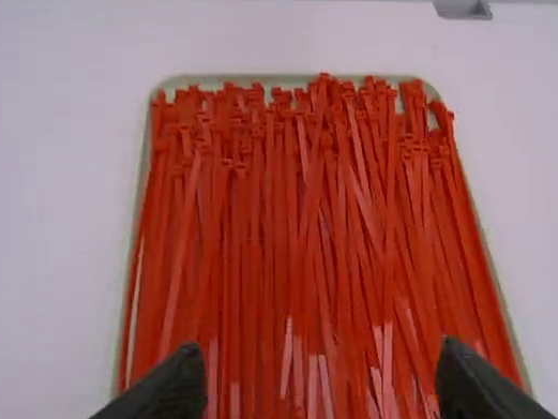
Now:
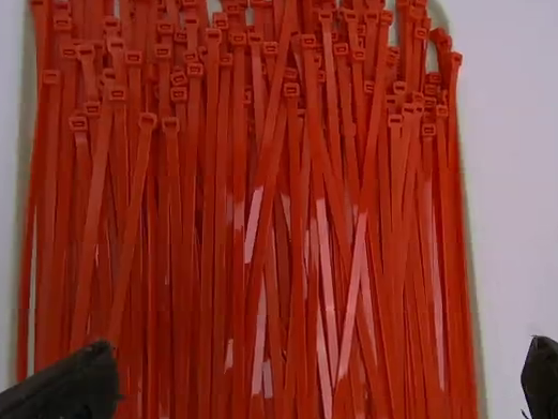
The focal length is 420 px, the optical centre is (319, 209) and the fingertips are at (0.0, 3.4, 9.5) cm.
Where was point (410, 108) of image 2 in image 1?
[418, 147]
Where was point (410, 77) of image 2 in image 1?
[416, 131]
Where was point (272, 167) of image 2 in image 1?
[316, 193]
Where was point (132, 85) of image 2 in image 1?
[215, 143]
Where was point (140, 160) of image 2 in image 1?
[219, 189]
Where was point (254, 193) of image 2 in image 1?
[303, 212]
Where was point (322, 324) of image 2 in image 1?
[366, 310]
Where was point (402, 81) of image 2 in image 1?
[410, 133]
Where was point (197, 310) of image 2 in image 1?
[261, 297]
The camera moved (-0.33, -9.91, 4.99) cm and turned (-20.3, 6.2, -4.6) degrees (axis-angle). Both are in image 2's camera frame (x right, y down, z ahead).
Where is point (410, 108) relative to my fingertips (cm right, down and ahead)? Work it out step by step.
In image 1: (418, 147)
Lens distortion: small
Without the rotation = (418, 147) rotated by (20.3, -6.2, 4.6) degrees = (391, -10)
Shift in y = -10 - 108 = -118 px
Pixels from centre = -10 - 209 = -219 px
Depth = (focal length * move down - pixels from centre * move ahead) / shift = (420 * (-9.91) - (-219) * 4.99) / (-118) = (-4162.2 - (-1092.81)) / (-118) = -3069.39 / (-118) = 26.0 cm
Right of the camera = (x - centre x) * depth / focal length = (410 - 319) * 26.0 / 420 = 5.6 cm
Down from the camera = (y - centre y) * depth / focal length = (108 - 209) * 26.0 / 420 = -6.3 cm
Offset = (right, down, depth) - fingertips = (5.6, -6.3, 26.0) - (0.0, 3.4, 9.5) = (5.6, -9.7, 16.5) cm
Is that point where the fingertips would close? no
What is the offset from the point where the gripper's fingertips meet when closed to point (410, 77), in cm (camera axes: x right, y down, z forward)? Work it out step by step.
In image 1: (416, 131)
Lens distortion: small
Without the rotation = (416, 131) rotated by (20.3, -6.2, 4.6) degrees = (392, -30)
Shift in y = -30 - 77 = -107 px
Pixels from centre = -30 - 209 = -239 px
Depth = (focal length * move down - pixels from centre * move ahead) / shift = (420 * (-9.91) - (-239) * 4.99) / (-107) = (-4162.2 - (-1192.61)) / (-107) = -2969.59 / (-107) = 27.8 cm
Right of the camera = (x - centre x) * depth / focal length = (410 - 319) * 27.8 / 420 = 6.0 cm
Down from the camera = (y - centre y) * depth / focal length = (77 - 209) * 27.8 / 420 = -8.7 cm
Offset = (right, down, depth) - fingertips = (6.0, -8.7, 27.8) - (0.0, 3.4, 9.5) = (6.0, -12.1, 18.3) cm
Is that point where the fingertips would close? no
